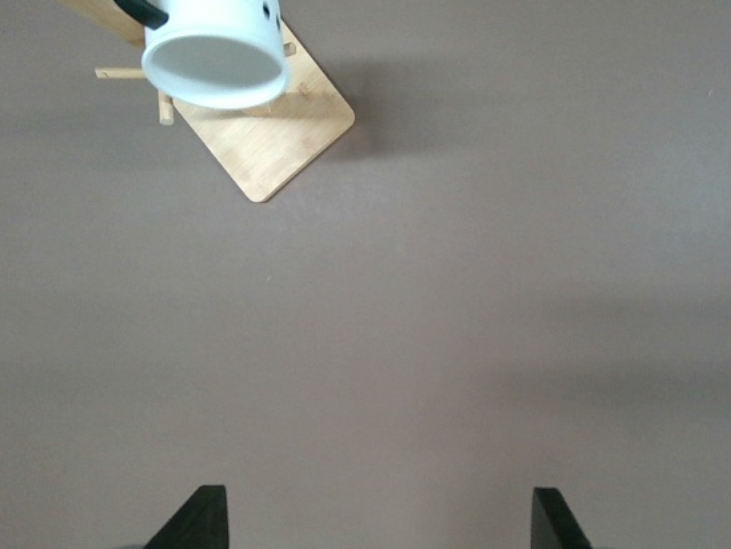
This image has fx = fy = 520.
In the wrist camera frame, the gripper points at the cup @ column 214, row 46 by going up.
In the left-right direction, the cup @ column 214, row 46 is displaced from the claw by 0.117 m left.
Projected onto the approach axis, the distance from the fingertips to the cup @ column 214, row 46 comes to 0.183 m.
